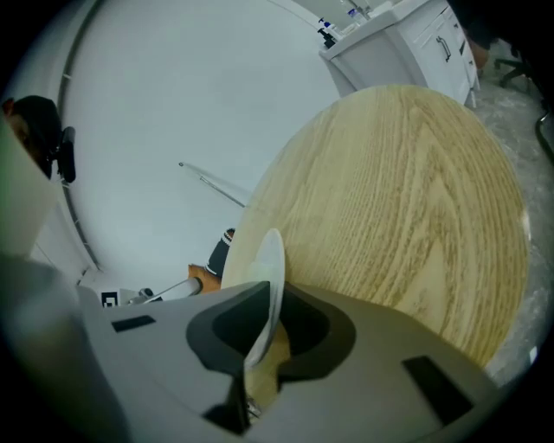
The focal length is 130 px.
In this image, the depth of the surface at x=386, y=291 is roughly 62mm.
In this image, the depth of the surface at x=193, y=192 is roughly 820mm.
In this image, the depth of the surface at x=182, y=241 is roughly 1087mm.
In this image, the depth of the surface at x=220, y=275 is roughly 1293mm.
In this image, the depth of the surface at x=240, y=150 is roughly 708mm.
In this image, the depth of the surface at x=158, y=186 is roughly 744mm.
